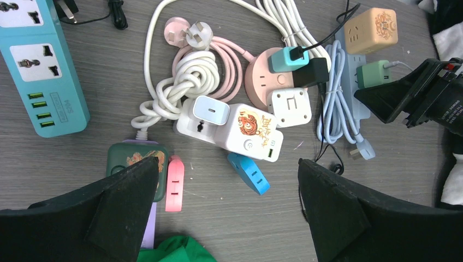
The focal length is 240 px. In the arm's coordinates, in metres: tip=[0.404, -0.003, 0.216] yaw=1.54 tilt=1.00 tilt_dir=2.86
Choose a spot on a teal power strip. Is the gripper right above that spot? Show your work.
Teal power strip: at (36, 54)
Going straight down, the gripper lands at: (178, 155)
Error right in the picture ≈ -0.149 m
Error up in the picture ≈ 0.100 m
Picture right, in the arm's axes = (cos(yaw), sin(yaw)) = (cos(1.54), sin(1.54)) = (0.031, 1.000)
Picture up, in the arm's axes = (-sin(yaw), cos(yaw)) = (-1.000, 0.031)
Move = error right × picture right + error up × picture up = -0.149 × (0.031, 1.000) + 0.100 × (-1.000, 0.031) = (-0.105, -0.146) m
New position = tip + move = (0.404, -0.003) + (-0.105, -0.146) = (0.299, -0.149) m
Distance to move = √((-0.105)² + (-0.146)²) = 0.180 m
Lined up (within 0.02 m)? 0.180 ≥ 0.02, so no
